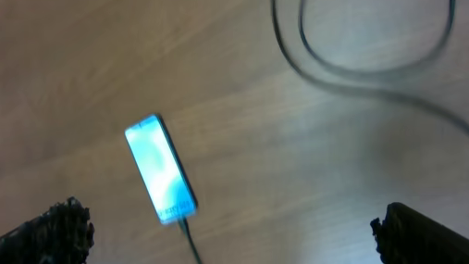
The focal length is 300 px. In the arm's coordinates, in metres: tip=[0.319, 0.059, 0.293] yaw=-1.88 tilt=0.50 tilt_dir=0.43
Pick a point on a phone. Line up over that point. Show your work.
Phone: at (146, 134)
Spot straight below the gripper: (324, 119)
Error right in the picture ≈ -0.271 m
Error up in the picture ≈ -0.035 m
Picture right, in the arm's axes = (cos(yaw), sin(yaw)) = (cos(-1.88), sin(-1.88)) = (-0.304, -0.953)
Picture up, in the arm's axes = (-sin(yaw), cos(yaw)) = (0.953, -0.304)
Move = error right × picture right + error up × picture up = -0.271 × (-0.304, -0.953) + (-0.035) × (0.953, -0.304) = (0.049, 0.269) m
Goal = tip + move = (0.319, 0.059) + (0.049, 0.269) = (0.368, 0.328) m
Distance to move = √(0.049² + 0.269²) = 0.273 m
Lined up to begin with (within 0.02 m)? 0.273 ≥ 0.02, so no
